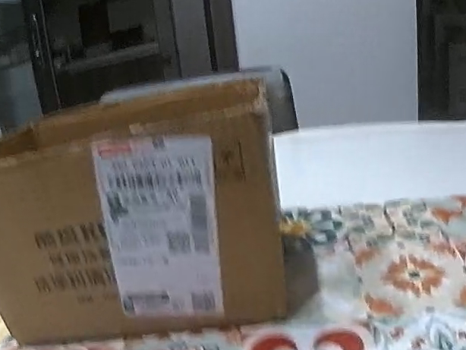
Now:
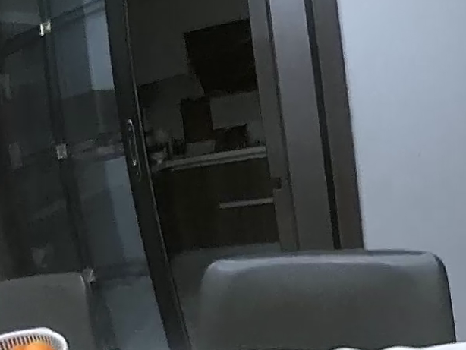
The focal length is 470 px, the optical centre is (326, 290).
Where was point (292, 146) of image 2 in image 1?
[180, 28]
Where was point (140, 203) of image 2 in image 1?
[43, 91]
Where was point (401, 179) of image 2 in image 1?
[276, 47]
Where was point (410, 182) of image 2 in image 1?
[284, 49]
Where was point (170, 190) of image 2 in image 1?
[69, 94]
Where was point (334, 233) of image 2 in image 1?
hidden
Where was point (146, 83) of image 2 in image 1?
out of view
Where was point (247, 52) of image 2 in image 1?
out of view
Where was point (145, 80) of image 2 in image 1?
out of view
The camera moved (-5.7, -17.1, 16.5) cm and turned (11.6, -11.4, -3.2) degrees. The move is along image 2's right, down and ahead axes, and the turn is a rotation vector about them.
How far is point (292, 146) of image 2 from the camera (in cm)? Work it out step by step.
Same point in image 1: (180, 28)
Lens distortion: too large to triangulate
Depth ≈ 150.4 cm
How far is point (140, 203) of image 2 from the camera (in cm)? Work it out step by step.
Same point in image 1: (43, 91)
Lens distortion: too large to triangulate
Depth ≈ 154.1 cm
